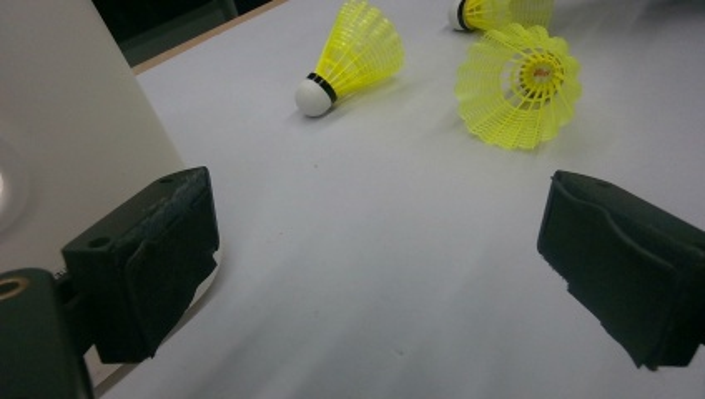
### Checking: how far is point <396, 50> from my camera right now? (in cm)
Depth: 27.0 centimeters.

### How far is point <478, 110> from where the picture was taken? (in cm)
Depth: 21.9 centimeters.

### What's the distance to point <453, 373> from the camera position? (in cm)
Roughly 12.8 centimeters.

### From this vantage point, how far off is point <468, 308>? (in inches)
5.7 inches from the camera.

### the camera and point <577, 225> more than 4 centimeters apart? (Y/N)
Y

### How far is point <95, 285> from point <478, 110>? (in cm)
21.0 centimeters

